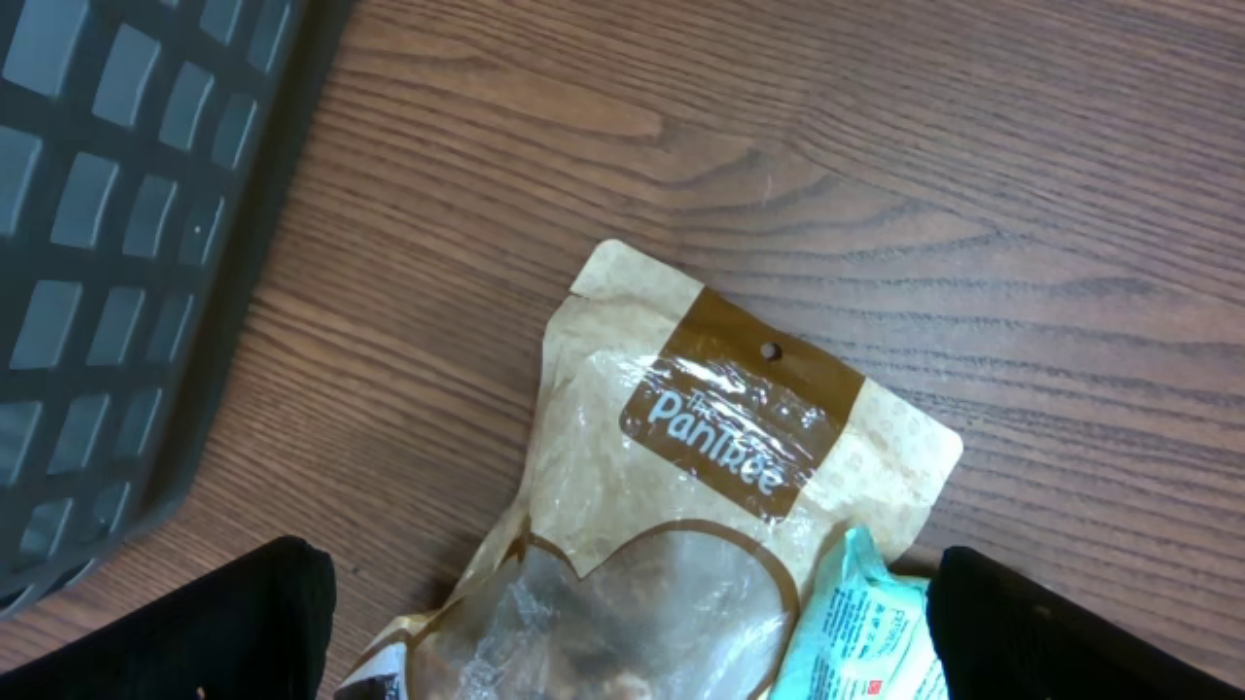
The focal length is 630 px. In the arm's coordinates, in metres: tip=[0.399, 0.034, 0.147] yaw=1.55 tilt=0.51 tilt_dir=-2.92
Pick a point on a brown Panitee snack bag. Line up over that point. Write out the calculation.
Brown Panitee snack bag: at (724, 448)
Spot straight below the gripper: (668, 462)
Offset right in the image ≈ 0.020 m
Offset up in the image ≈ 0.005 m
Image right, in the arm's axes = (cos(yaw), sin(yaw)) = (cos(1.55), sin(1.55)) = (0.021, 1.000)
Image up, in the arm's axes = (-sin(yaw), cos(yaw)) = (-1.000, 0.021)
Move = offset right × image right + offset up × image up = 0.020 × (0.021, 1.000) + 0.005 × (-1.000, 0.021) = (-0.005, 0.020) m
Target = tip + move = (0.399, 0.034) + (-0.005, 0.020) = (0.394, 0.054) m
Distance to move = √((-0.005)² + 0.020²) = 0.021 m
Lined up before the move (within 0.02 m)? 0.021 ≥ 0.02, so no
